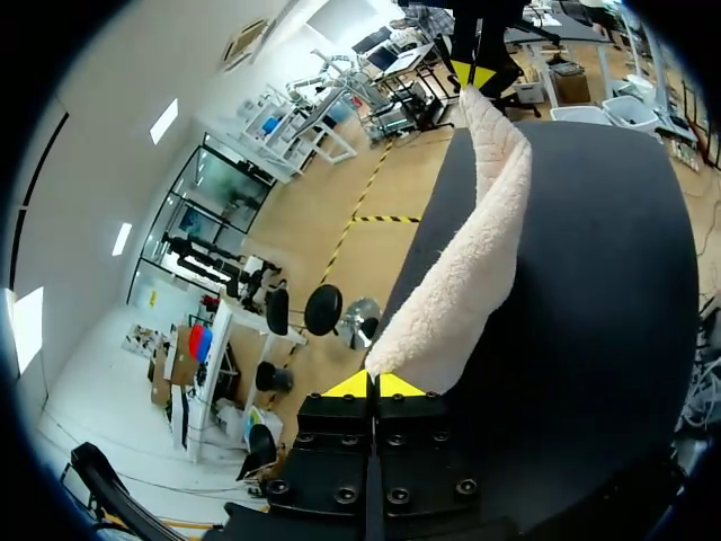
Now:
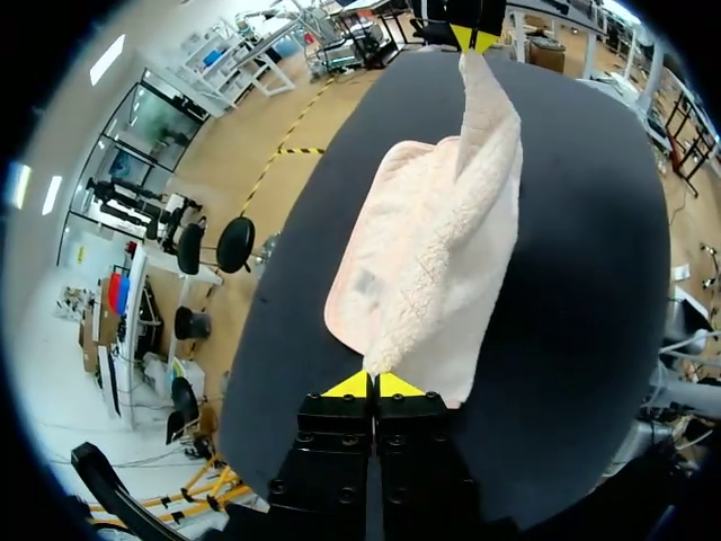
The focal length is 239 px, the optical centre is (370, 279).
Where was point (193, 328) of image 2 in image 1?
[275, 382]
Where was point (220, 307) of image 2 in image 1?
[304, 365]
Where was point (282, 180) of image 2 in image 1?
[360, 248]
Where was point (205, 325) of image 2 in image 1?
[287, 380]
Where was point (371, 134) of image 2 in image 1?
[451, 224]
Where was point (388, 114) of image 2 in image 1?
[461, 202]
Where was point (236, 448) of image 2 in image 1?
hidden
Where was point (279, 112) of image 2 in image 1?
[347, 179]
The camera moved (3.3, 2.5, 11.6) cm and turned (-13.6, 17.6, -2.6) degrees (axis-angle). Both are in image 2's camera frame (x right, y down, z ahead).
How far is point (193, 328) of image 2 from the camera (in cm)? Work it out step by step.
In image 1: (275, 382)
Lens distortion: too large to triangulate
Estimated depth ~ 133.2 cm
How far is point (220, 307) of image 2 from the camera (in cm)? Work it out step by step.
In image 1: (304, 365)
Lens distortion: too large to triangulate
Estimated depth ~ 147.6 cm
